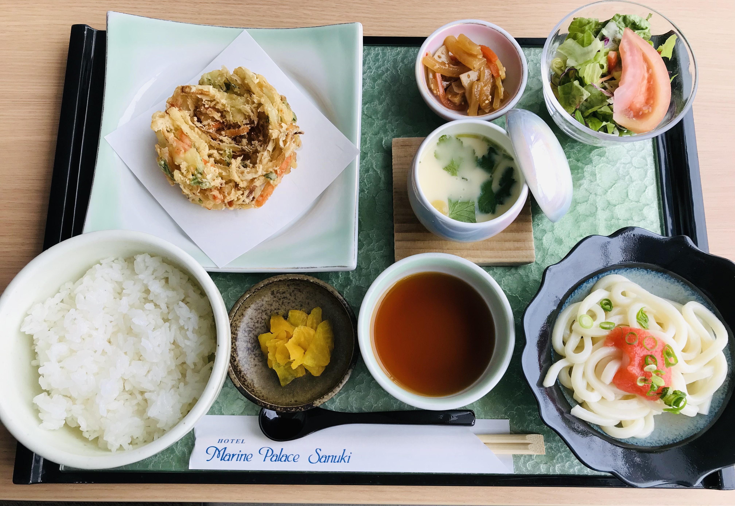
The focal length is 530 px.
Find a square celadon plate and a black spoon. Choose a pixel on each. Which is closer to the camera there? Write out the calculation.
Square celadon plate: at (185, 58), depth ≈ 35.3 cm
Black spoon: at (337, 418), depth ≈ 31.4 cm
Compare the depths: 31.4 < 35.3
Answer: black spoon
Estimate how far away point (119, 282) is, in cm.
30.2
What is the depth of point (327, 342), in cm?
31.8
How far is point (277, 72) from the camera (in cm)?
34.8
